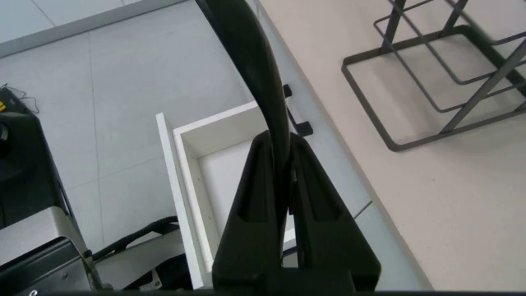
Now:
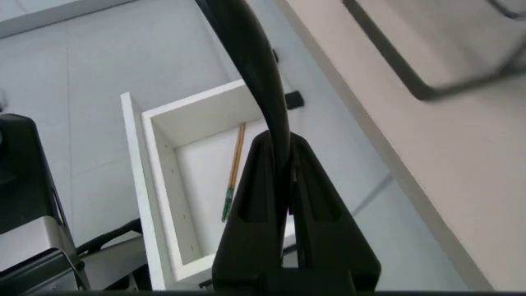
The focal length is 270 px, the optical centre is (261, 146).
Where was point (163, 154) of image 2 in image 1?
[191, 165]
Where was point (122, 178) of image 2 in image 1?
[145, 180]
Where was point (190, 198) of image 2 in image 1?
[212, 202]
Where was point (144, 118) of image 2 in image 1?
[175, 135]
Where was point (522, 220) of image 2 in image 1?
[452, 230]
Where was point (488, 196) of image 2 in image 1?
[433, 214]
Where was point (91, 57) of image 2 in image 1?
[113, 67]
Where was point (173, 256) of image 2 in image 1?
[204, 252]
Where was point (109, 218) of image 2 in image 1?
[134, 217]
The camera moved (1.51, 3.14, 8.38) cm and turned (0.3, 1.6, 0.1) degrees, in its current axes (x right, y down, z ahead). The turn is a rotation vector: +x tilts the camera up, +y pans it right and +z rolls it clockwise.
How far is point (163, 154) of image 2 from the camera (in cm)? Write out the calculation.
Same point in image 1: (191, 165)
Lens distortion: small
Corrected for the turn = (191, 165) rotated by (-0.3, -1.6, -0.1) degrees = (183, 167)
Disparity in x = 183 − 163 = 20 px
Pixels from centre = 183 − 261 = -78 px
Depth = (focal length × move right − pixels from centre × move ahead) ÷ disparity = (270 × 1.51 − (-78) × 8.38) ÷ 20 = (407.7 − (-653.64)) ÷ 20 = 1061.34 ÷ 20 = 53.1 cm
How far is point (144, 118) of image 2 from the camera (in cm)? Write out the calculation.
Same point in image 1: (175, 135)
Lens distortion: small
Corrected for the turn = (175, 135) rotated by (-0.3, -1.6, -0.1) degrees = (167, 136)
Disparity in x = 167 − 144 = 23 px
Pixels from centre = 167 − 261 = -94 px
Depth = (focal length × move right − pixels from centre × move ahead) ÷ disparity = (270 × 1.51 − (-94) × 8.38) ÷ 23 = (407.7 − (-787.72)) ÷ 23 = 1195.42 ÷ 23 = 52.0 cm
